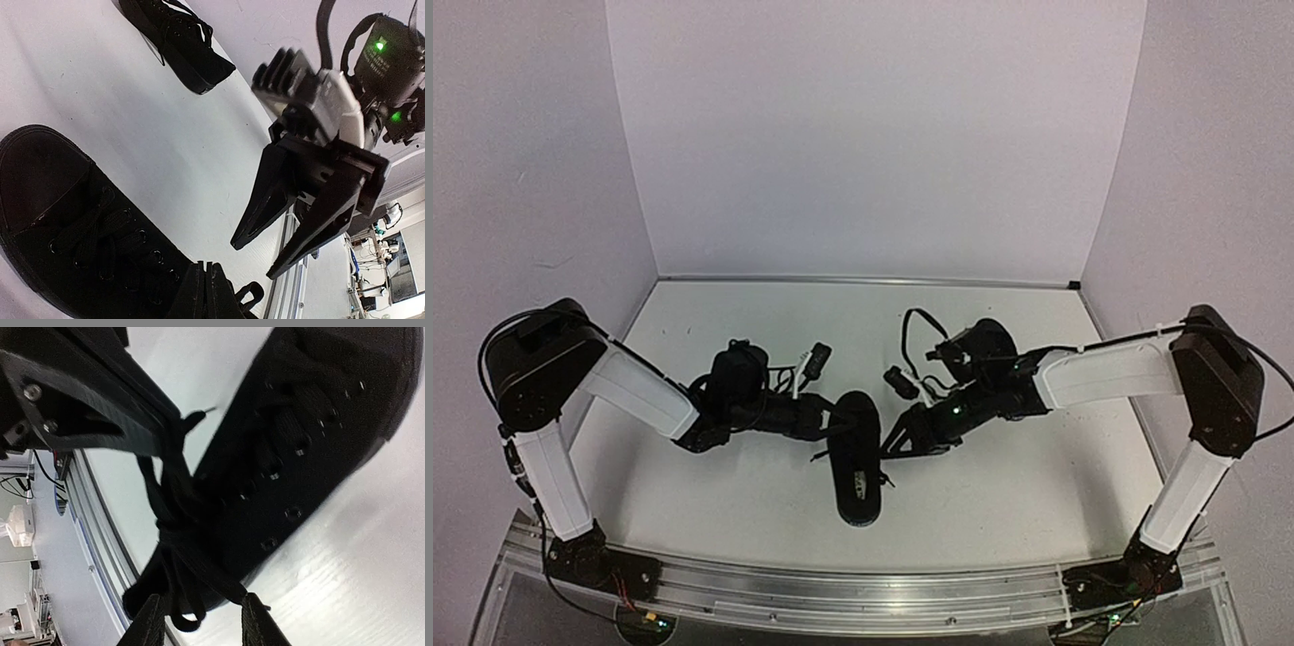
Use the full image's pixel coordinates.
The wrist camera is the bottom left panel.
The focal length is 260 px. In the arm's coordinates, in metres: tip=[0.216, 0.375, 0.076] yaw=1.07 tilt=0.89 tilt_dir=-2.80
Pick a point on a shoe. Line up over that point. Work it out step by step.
Shoe: pixel (322, 404)
Where the gripper would land: (291, 560)
Error right in the picture ≈ 0.037 m
Error up in the picture ≈ 0.078 m
Picture right, in the arm's axes = (cos(yaw), sin(yaw)) = (cos(1.07), sin(1.07)) = (0.480, 0.877)
Picture up, in the arm's axes = (-sin(yaw), cos(yaw)) = (-0.877, 0.480)
Move = error right · picture right + error up · picture up = 0.037 · (0.480, 0.877) + 0.078 · (-0.877, 0.480) = (-0.051, 0.070) m
Target = tip + move = (0.216, 0.375) + (-0.051, 0.070) = (0.165, 0.445) m
Distance to move = √((-0.051)² + 0.070²) = 0.087 m
Lined up already (within 0.02 m)? 0.087 ≥ 0.02, so no
